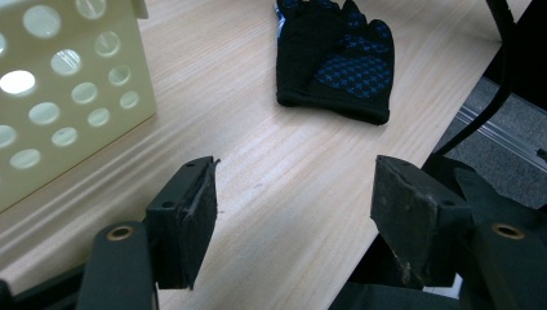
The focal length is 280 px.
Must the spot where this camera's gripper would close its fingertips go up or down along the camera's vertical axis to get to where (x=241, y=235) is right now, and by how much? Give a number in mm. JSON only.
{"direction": "down", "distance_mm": 29}

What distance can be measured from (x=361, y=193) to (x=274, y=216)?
0.048 meters

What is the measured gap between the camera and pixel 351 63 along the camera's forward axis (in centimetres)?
18.2

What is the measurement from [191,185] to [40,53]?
63 mm

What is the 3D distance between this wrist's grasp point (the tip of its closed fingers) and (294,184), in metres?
0.030

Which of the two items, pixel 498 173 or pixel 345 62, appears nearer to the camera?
pixel 345 62

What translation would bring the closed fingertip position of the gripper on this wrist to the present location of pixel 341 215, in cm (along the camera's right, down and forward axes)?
(2.4, 2.2, 2.4)

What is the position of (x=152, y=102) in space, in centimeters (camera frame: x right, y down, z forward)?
(-6.2, -2.7, 14.3)

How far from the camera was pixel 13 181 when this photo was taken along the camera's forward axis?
109 mm

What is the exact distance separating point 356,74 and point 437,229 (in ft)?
0.422

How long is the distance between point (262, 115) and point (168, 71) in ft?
0.211

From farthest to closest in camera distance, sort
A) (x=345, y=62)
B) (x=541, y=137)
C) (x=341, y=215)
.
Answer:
(x=541, y=137)
(x=345, y=62)
(x=341, y=215)

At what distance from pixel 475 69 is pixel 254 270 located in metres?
0.226

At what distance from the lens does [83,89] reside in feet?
0.345

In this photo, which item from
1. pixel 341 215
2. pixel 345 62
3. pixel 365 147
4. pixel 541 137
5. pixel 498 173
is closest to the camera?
pixel 341 215

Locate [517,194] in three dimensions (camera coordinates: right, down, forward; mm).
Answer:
(822, 132, 934)

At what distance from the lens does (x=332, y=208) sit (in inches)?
5.46

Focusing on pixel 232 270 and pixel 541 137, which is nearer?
pixel 232 270

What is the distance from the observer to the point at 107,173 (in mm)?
131

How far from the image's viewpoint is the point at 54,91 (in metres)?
0.097

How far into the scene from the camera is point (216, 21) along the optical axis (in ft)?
0.661

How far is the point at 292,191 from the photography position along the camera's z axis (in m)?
0.140

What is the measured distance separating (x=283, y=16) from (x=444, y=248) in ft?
0.605

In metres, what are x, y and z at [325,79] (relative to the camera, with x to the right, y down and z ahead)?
(0.031, -0.046, 0.169)

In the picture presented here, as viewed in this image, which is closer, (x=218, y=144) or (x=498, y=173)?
(x=218, y=144)

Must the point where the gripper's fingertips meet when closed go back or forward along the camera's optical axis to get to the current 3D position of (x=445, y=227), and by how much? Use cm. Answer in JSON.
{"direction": "back", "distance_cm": 4.8}

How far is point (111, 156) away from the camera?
0.445ft
